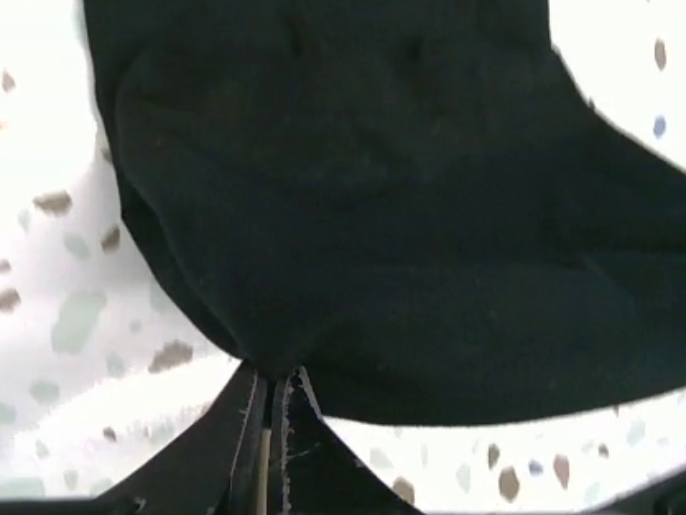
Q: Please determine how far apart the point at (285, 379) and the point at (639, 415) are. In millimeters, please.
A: 346 millimeters.
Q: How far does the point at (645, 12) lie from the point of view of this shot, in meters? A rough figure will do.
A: 0.41 meters.
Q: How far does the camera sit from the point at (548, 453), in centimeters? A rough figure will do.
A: 37 centimeters.
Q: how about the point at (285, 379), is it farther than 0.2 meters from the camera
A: No.
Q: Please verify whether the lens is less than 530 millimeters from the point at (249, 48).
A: Yes.
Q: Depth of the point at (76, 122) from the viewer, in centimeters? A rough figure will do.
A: 24 centimeters.
